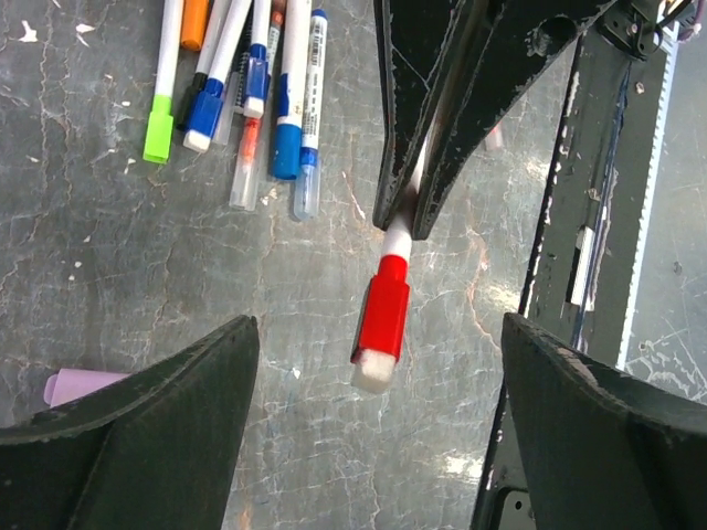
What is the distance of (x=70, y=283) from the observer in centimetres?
25.0

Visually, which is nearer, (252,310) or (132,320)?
(132,320)

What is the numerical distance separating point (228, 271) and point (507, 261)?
0.693 feet

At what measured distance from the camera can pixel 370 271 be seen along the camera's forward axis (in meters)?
0.32

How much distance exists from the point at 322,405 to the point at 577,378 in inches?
8.96

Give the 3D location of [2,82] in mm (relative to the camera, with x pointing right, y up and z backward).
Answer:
(-171, 90, -244)

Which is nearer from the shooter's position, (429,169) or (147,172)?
(429,169)

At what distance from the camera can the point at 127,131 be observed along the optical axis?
0.868 feet

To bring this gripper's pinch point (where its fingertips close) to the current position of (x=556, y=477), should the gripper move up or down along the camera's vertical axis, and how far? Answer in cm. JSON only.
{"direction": "down", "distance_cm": 2.6}

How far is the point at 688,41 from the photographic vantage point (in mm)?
486

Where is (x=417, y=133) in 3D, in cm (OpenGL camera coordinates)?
(1.6, 3.4, -12.2)

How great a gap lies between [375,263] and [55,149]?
0.618 ft

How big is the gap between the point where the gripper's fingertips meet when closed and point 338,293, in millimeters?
160

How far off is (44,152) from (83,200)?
2.9cm

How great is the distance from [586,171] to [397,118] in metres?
0.35

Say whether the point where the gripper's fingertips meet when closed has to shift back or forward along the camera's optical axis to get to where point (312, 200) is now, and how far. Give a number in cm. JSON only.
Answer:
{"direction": "forward", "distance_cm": 14.7}

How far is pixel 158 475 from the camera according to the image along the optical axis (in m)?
0.09

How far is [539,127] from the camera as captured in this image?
390 mm

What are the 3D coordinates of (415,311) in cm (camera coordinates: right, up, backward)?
(4.4, -3.3, -33.0)

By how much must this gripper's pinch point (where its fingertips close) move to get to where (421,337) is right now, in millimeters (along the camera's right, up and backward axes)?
(40, -31, -182)

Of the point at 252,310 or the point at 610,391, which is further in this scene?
the point at 252,310

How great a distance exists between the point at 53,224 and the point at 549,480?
252mm

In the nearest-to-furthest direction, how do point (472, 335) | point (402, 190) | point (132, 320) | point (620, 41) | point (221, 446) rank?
point (221, 446), point (402, 190), point (132, 320), point (472, 335), point (620, 41)

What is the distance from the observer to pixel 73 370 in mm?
236

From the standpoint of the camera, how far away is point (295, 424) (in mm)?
292

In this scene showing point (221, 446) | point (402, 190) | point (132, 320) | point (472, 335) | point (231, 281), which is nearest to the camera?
point (221, 446)

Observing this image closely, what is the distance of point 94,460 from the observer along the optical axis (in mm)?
67
